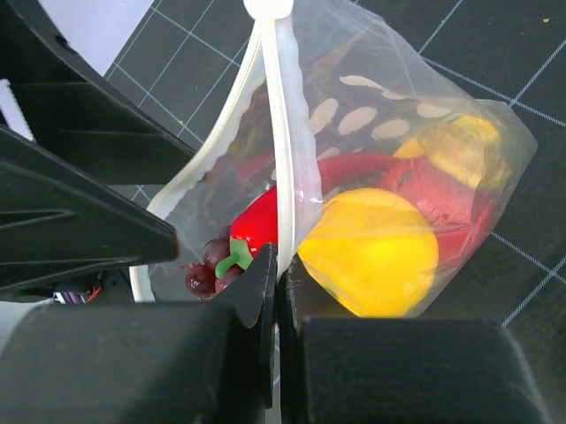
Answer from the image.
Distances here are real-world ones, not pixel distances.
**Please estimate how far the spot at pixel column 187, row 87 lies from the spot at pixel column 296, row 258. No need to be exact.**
431mm.

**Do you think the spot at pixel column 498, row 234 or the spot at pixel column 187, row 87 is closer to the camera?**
The spot at pixel column 498, row 234.

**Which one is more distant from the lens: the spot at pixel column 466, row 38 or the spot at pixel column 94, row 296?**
The spot at pixel column 94, row 296.

